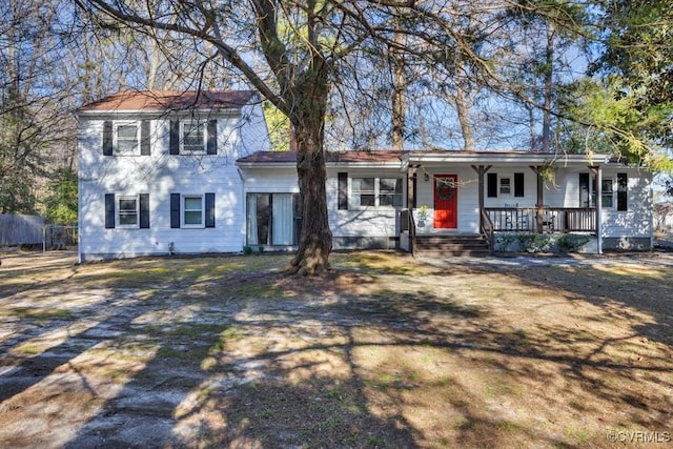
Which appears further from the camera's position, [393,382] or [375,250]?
[375,250]

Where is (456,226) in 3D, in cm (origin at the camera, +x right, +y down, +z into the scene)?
(427, 7, 1519)

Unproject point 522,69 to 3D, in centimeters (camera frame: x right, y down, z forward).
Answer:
(251, -209, 579)

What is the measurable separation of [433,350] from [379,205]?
11112 millimetres

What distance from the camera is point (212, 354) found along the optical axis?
4.31 meters

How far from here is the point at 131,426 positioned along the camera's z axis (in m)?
2.88

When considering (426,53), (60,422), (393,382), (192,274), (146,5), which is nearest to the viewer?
(60,422)

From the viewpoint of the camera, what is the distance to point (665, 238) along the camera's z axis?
20766 mm

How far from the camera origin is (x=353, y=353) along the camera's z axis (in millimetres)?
4316

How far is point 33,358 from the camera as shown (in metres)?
4.27

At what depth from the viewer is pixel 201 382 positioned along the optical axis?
362 centimetres

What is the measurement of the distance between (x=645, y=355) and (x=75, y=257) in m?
19.4

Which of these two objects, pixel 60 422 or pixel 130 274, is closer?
pixel 60 422

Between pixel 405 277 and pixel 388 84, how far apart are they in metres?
4.13

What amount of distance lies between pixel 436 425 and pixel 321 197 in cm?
596

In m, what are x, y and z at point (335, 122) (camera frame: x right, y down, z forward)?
(-0.01, -1.70, 7.15)

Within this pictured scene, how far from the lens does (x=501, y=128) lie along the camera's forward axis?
7.88 metres

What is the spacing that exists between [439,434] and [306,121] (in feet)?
18.4

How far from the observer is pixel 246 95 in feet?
49.2

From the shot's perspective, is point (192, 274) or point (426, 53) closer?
point (426, 53)

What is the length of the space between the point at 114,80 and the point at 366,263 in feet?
23.3

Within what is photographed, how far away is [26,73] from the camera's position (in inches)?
383

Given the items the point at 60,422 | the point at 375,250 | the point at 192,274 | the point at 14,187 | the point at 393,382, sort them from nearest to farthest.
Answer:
the point at 60,422 < the point at 393,382 < the point at 192,274 < the point at 375,250 < the point at 14,187
